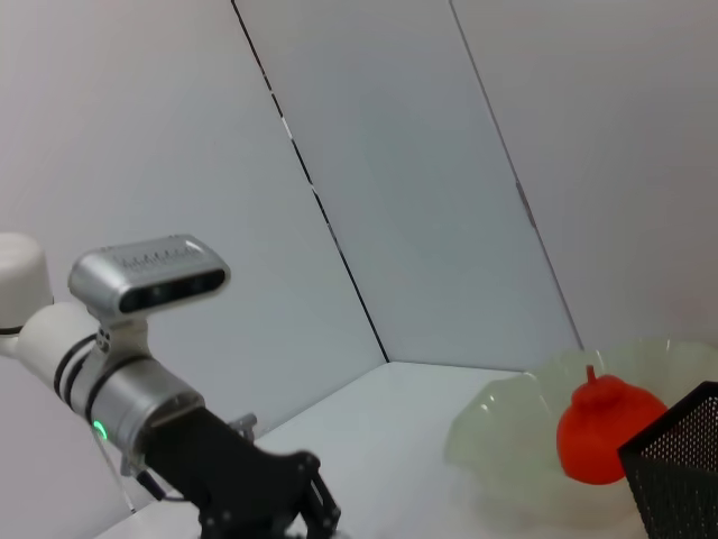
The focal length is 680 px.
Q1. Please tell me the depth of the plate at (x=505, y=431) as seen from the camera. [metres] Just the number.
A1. 0.581

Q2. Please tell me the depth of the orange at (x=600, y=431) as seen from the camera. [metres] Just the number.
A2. 0.479

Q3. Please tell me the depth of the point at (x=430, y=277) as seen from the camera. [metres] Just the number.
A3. 0.857

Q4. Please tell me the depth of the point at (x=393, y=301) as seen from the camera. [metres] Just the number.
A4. 0.960

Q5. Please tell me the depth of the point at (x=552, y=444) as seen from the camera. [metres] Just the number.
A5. 0.575

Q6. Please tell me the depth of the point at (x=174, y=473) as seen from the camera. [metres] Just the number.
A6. 0.416

